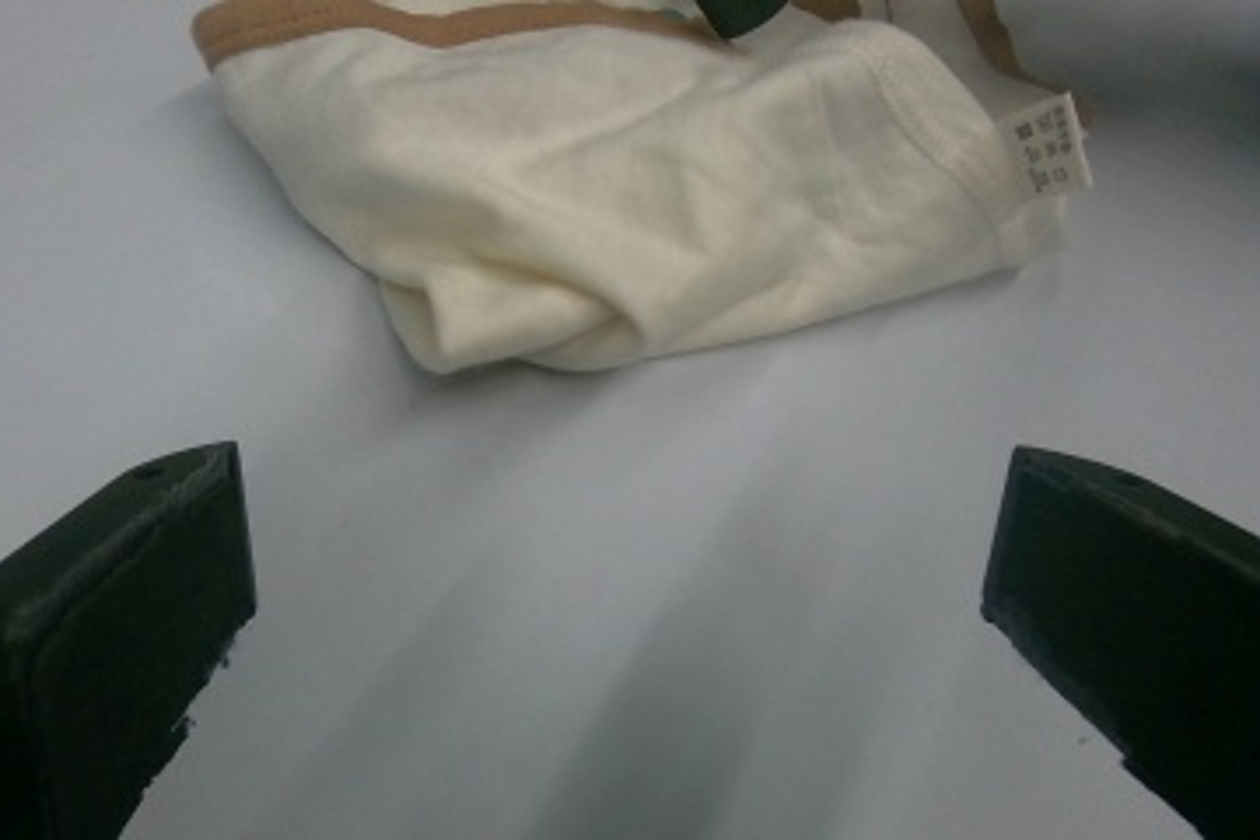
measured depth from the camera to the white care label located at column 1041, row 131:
16.9 cm
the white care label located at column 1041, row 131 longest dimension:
2.0 cm
